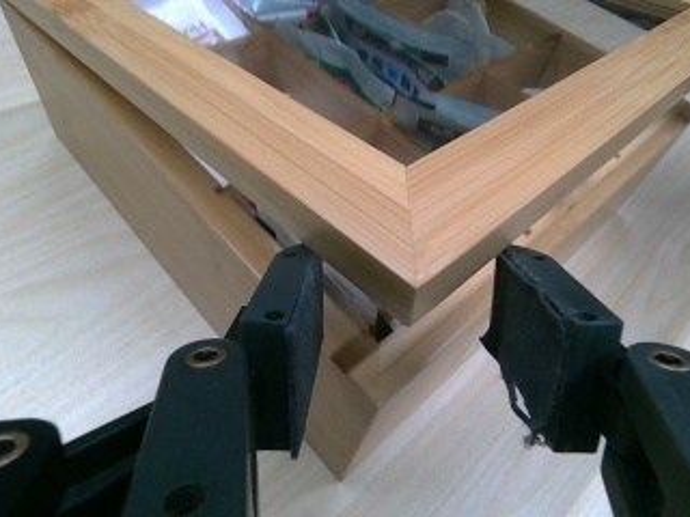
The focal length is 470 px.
How far is pixel (356, 485) from where the picture was taken? Give it in cm. Return JSON.
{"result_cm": 16.6}
How far would I have to move to get from pixel (533, 175) to pixel (663, 91) in a straight line? Give it in cm. Return JSON.
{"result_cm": 7.8}
Where along the depth axis is pixel (606, 410), counting from the camera? Give it in cm. Return JSON.
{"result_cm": 7.0}
So which is further, pixel (533, 175) or pixel (663, 91)? Return JSON.
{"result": "pixel (663, 91)"}
Let me know the depth of pixel (74, 339). Give it in cm. Return JSON.
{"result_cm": 18.8}
how far apart pixel (93, 425) and pixel (356, 485)
Give it in cm. Return JSON.
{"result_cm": 9.5}
which is nearer, pixel (93, 425) or pixel (540, 179)
Return JSON.
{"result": "pixel (540, 179)"}
